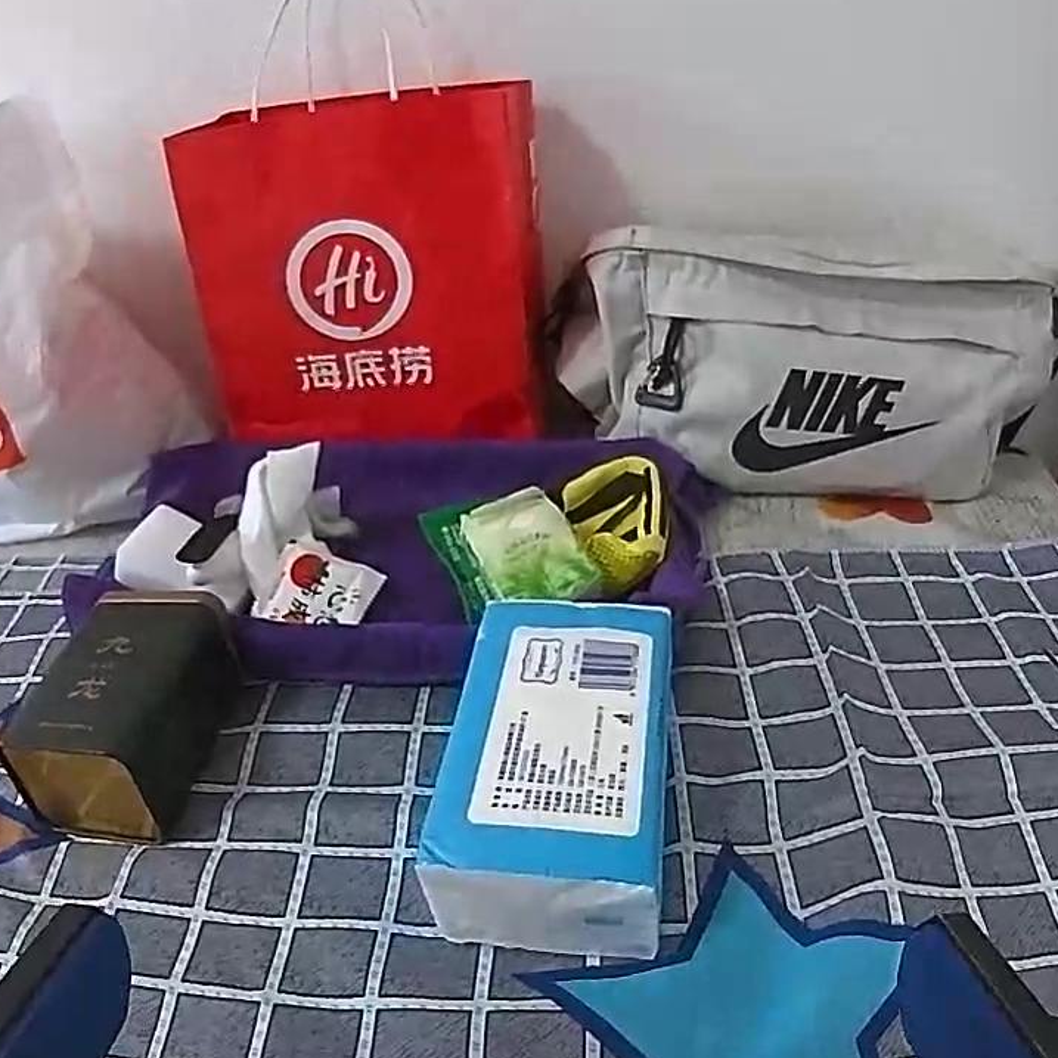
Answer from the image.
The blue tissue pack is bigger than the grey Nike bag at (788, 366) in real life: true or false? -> false
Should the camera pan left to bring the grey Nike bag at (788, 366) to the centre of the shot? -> no
